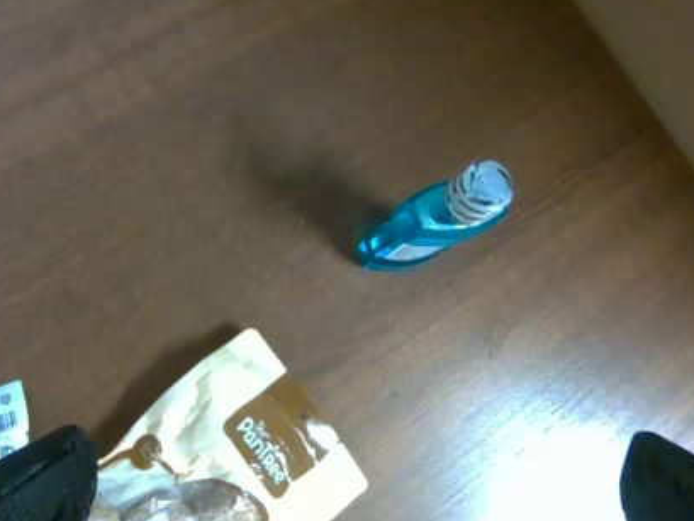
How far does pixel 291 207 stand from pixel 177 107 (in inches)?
5.04

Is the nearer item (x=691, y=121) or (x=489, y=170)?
(x=489, y=170)

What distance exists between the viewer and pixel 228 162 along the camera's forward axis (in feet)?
1.528

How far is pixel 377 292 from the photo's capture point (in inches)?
18.52

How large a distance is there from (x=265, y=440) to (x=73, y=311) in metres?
0.174

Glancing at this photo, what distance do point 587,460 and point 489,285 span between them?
0.175 metres

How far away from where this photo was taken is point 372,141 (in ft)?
1.635

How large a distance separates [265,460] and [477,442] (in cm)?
18.2

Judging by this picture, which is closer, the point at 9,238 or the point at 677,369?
the point at 9,238

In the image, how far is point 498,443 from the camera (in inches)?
18.34

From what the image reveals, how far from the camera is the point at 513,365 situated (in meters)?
0.483

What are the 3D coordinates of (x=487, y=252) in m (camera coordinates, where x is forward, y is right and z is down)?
(0.500, 0.129, -0.008)

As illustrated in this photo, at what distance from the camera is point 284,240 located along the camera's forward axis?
1.518 ft

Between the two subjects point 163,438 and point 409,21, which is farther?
point 409,21

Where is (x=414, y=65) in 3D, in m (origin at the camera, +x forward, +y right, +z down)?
(0.524, 0.065, -0.187)

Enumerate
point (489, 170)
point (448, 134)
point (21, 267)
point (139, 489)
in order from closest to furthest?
point (489, 170) < point (139, 489) < point (21, 267) < point (448, 134)

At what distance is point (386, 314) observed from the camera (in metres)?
0.468

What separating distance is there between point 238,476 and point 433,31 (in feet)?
1.431

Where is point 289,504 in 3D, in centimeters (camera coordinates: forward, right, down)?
(40.4, -4.2, 17.9)

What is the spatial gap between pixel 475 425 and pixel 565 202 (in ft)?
0.755

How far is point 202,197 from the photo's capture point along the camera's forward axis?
0.455 metres

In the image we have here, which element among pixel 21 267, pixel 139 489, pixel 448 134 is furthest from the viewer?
pixel 448 134

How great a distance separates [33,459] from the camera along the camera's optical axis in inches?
3.15
